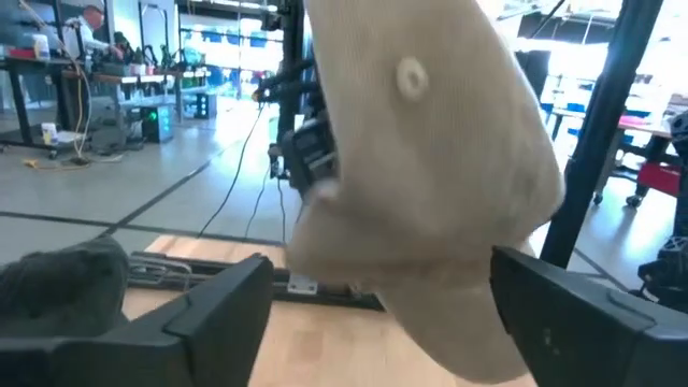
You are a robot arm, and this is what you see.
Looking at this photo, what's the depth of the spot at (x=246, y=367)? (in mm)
approx. 85mm
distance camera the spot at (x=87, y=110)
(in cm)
approx. 402.3cm
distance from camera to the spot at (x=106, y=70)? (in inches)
approx. 160.2in
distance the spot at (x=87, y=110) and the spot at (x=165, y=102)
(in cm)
approx. 101.0cm
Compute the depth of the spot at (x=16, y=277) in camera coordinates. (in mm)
approx. 327mm
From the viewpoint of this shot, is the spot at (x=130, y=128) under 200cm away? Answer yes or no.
no
